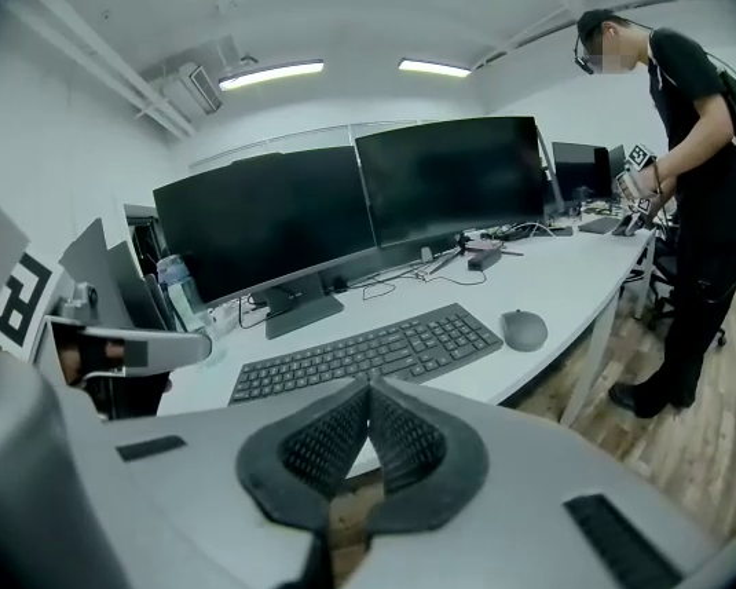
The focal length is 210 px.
Work out how far the keyboard at column 365, row 351 is from the camera's viewpoint. -> It's roughly 0.325m from the lens.
From where this photo was taken, how far away is the point at column 394, row 106? -> The depth is 2.511m.
The point at column 273, row 119 vs the point at column 483, row 197: is the first one nearer the camera? -> no
How far does the point at column 218, row 263 lie from the point of view of this shot? -> The camera is 0.439m from the point at column 218, row 263.
What is the distance between the camera and the point at column 224, row 373? -> It's 0.374m away.
Could you estimate how far the point at column 533, row 222 is from the camera? -> Somewhere near 0.744m.
What is the depth value of the point at column 300, row 288? -> Looks like 0.605m.
